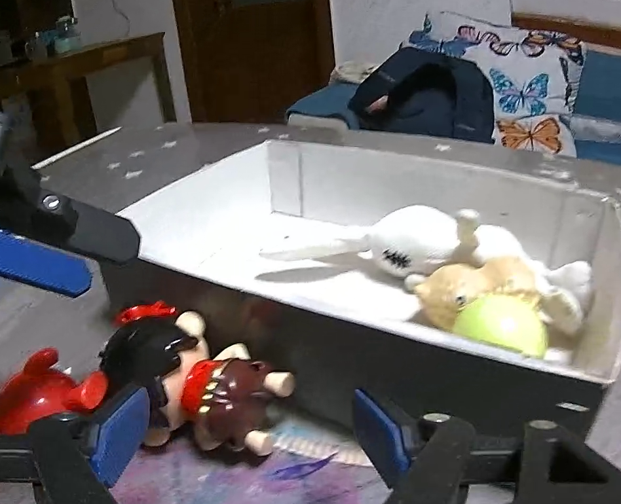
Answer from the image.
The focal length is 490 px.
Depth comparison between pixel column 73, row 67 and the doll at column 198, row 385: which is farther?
Pixel column 73, row 67.

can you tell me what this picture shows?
a gripper is reaching toward a small doll-like figure lying on a table, next to an open box with a few toys inside and a butterfly-print cushion in the background.

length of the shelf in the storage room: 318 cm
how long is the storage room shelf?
the storage room shelf is 318 cm long.

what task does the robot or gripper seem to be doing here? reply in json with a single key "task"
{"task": "picking up toys from the table and putting them in the box"}

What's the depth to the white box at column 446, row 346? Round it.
17 cm.

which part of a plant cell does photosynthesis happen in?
the chloroplast

